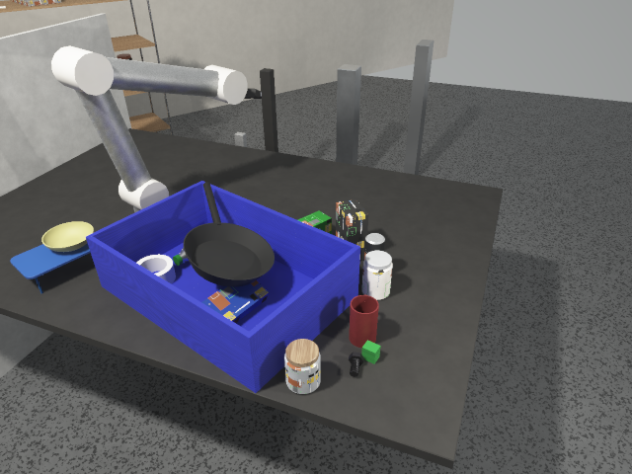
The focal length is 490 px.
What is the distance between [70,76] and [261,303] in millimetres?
747

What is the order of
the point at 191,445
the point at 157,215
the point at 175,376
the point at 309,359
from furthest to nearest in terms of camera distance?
the point at 175,376
the point at 191,445
the point at 157,215
the point at 309,359

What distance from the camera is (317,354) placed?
1.038m

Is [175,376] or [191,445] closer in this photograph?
[191,445]

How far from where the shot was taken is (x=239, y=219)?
1.498 m

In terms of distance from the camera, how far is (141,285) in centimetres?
120.4

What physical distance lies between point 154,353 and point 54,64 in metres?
0.776

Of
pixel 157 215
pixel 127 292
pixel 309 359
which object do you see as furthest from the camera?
pixel 157 215

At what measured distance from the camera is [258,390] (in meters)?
1.081

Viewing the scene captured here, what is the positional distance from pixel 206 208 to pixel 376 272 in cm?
62.5

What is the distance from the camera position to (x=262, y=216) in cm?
142.0

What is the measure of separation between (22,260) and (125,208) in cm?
43.0

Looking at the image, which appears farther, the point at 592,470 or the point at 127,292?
the point at 592,470

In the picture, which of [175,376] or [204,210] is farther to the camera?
[175,376]

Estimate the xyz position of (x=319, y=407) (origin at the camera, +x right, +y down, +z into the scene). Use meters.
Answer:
(0.007, 0.363, 1.045)

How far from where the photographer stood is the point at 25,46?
5.909 ft

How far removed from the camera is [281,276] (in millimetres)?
1411

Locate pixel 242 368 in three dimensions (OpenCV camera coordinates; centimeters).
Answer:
(-15.9, 28.5, 106.3)

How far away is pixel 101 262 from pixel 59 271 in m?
0.238

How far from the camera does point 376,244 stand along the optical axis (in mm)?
1321

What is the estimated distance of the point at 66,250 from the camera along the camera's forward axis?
137.5 centimetres

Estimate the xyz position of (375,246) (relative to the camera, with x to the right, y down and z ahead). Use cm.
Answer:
(16.1, 2.5, 132.4)

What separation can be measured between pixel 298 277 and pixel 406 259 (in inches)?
13.16
